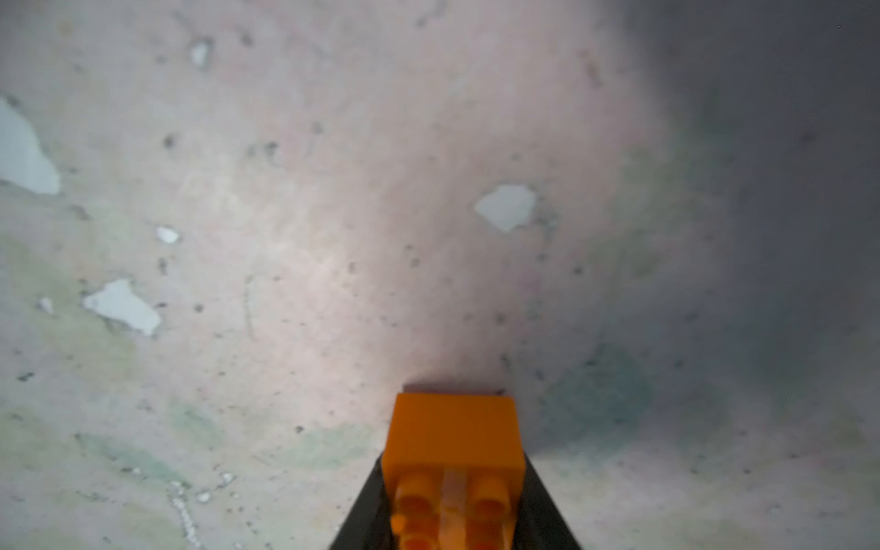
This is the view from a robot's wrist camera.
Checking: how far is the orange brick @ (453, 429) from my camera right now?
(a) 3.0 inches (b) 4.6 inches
a
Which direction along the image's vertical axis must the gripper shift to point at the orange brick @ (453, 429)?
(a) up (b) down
a
